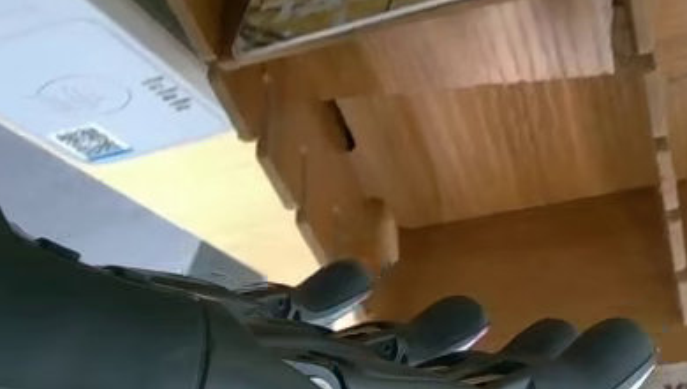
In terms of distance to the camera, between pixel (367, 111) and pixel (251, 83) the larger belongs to pixel (367, 111).
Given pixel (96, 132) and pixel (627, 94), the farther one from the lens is pixel (96, 132).
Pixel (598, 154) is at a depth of 24 centimeters.
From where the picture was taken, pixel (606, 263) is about 25 centimeters away.
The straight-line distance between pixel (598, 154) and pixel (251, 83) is 12 centimeters.
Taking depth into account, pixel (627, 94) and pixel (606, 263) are 6 centimeters apart.
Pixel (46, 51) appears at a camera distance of 27 centimeters.
